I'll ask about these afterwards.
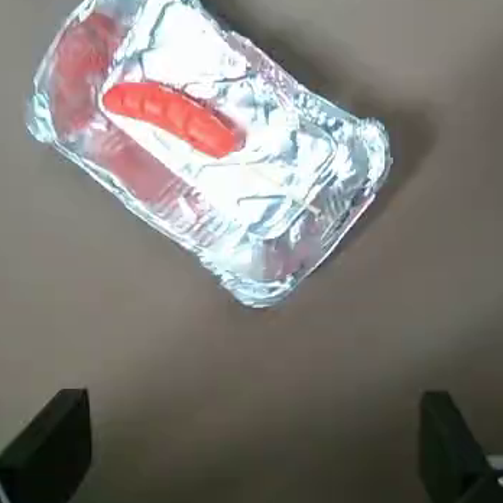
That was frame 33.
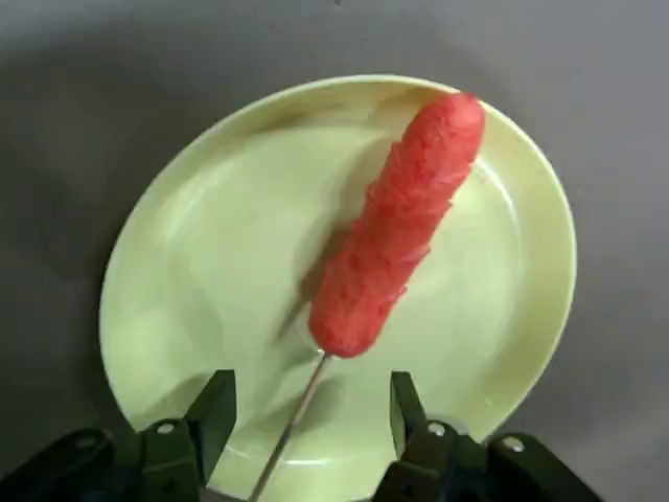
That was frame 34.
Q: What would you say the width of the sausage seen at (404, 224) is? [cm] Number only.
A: 2.3
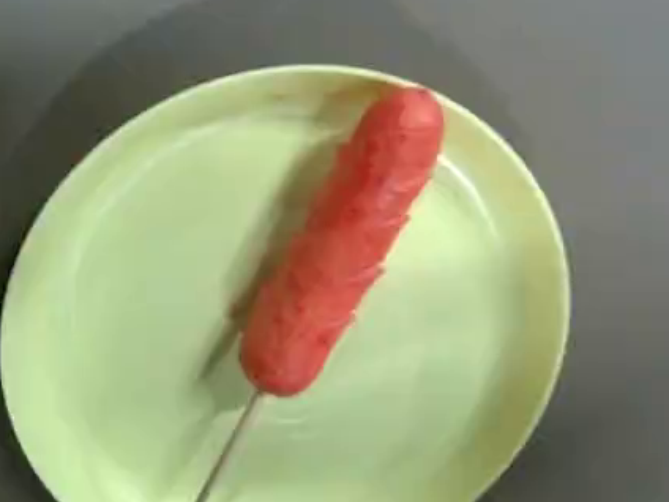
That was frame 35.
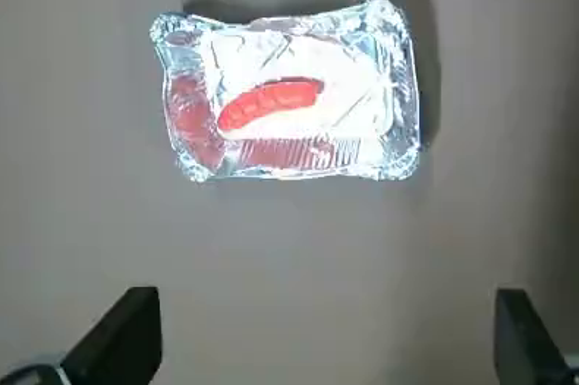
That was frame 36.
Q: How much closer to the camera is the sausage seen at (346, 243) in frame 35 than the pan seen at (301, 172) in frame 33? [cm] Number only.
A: 22.9
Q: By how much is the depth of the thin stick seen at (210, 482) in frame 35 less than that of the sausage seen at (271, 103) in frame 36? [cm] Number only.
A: 30.5
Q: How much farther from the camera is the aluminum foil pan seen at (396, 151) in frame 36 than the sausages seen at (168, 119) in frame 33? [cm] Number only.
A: 10.1
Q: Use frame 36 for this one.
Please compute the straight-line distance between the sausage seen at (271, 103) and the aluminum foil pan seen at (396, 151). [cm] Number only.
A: 12.3
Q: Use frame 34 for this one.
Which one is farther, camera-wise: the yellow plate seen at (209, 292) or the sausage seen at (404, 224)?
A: yellow plate
